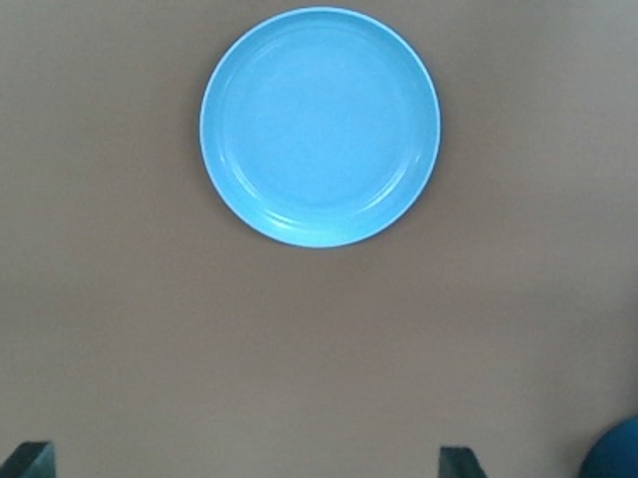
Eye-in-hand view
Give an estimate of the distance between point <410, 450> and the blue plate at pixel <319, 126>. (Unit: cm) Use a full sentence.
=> The straight-line distance between point <410, 450> and the blue plate at pixel <319, 126> is 33.4 centimetres.
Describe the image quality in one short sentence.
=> The image is slightly soft and grainy, with fairly even, dim lighting.
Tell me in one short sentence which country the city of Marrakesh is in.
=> Marrakesh is in Morocco.
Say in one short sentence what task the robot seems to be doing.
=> The gripper seems to be positioned to reach for a blue plate on a plain surface.
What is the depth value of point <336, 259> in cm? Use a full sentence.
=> Seen from the camera, point <336, 259> lies at a depth of 59.3 centimetres.
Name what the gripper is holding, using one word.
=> Nothing
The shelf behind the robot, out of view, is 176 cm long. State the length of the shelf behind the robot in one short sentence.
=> The shelf behind the robot is 176 cm long.
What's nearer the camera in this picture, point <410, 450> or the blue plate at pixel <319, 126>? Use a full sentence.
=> Between point <410, 450> and the blue plate at pixel <319, 126>, the one more in the foreground is the blue plate at pixel <319, 126>.
